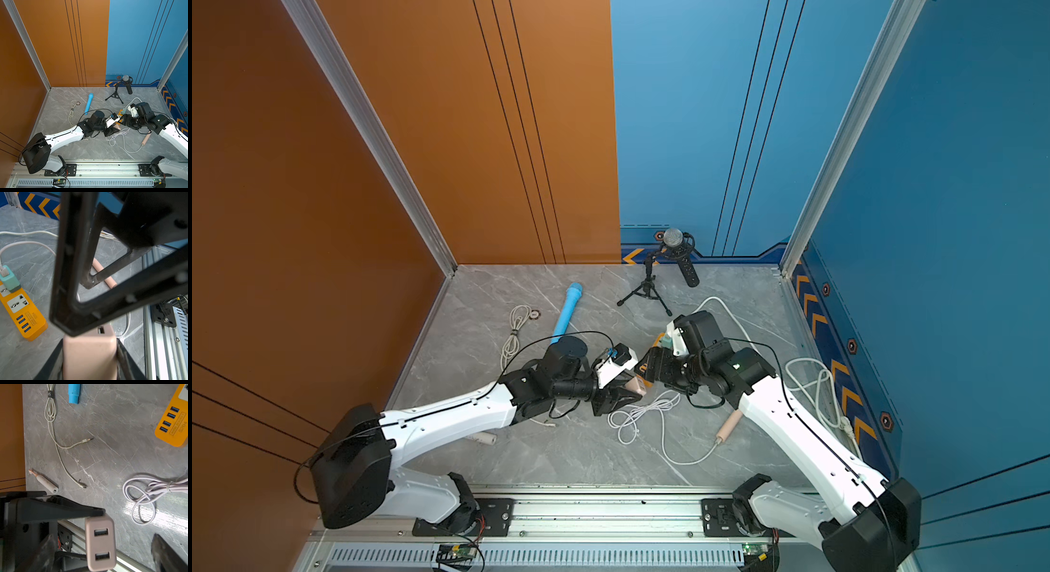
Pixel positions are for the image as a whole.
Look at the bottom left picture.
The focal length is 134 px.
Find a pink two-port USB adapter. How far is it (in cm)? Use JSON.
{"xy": [100, 543], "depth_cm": 11.8}
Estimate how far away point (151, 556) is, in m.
0.283
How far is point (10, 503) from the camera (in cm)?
12.5
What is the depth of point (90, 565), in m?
0.114
